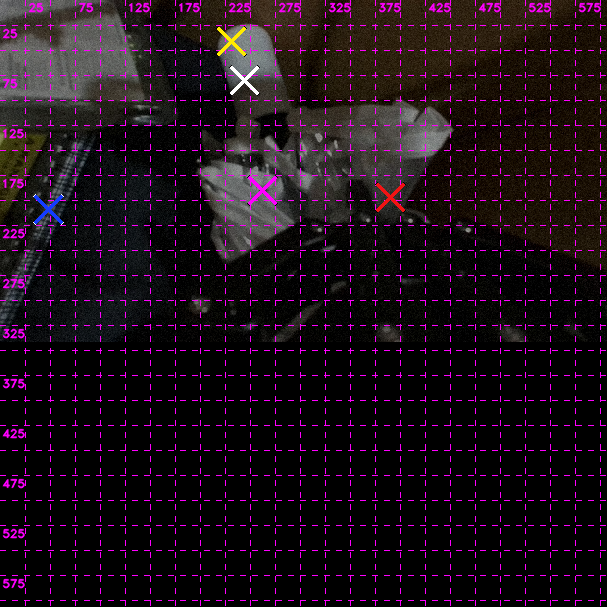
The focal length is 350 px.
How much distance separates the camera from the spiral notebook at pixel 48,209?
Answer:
0.185 meters.
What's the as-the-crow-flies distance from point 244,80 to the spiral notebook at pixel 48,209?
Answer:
0.128 meters.
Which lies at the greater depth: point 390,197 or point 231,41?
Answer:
Point 231,41.
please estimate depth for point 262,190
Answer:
0.180 meters.
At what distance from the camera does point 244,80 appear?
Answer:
0.211 meters.
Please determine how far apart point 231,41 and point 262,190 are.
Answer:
0.103 meters.
